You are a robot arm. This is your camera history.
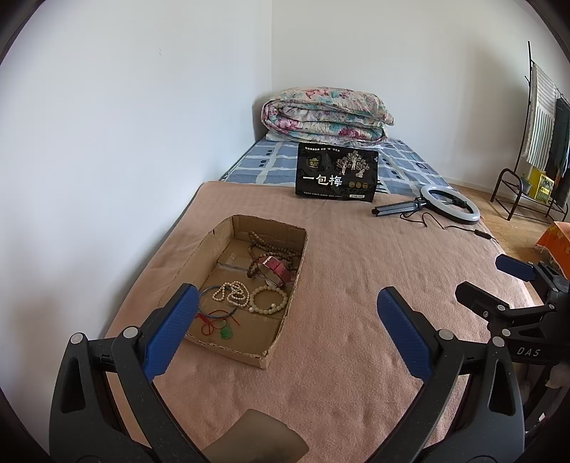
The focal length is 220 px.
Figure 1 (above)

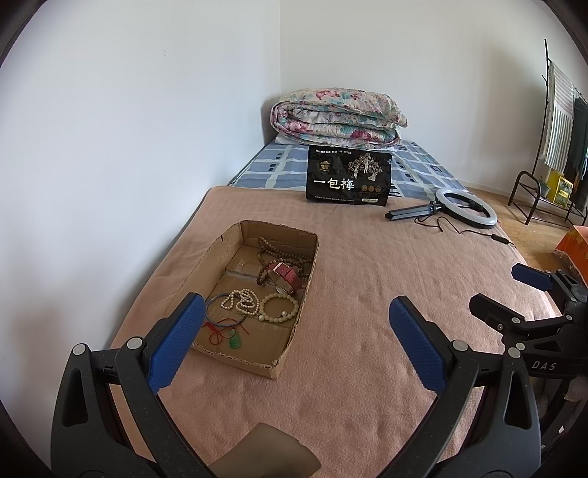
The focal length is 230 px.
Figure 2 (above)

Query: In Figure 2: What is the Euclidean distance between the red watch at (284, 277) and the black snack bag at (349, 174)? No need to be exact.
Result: about 376 mm
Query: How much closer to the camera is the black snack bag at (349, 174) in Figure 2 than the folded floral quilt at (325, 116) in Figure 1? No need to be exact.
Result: 500 mm
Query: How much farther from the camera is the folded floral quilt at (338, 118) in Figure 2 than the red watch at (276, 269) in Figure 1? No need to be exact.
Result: 743 mm
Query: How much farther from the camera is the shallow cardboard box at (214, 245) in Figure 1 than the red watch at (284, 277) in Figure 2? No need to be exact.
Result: 72 mm
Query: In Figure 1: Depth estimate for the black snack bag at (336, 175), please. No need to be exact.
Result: about 594 mm
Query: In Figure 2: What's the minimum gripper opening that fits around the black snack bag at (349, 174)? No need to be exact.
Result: about 151 mm
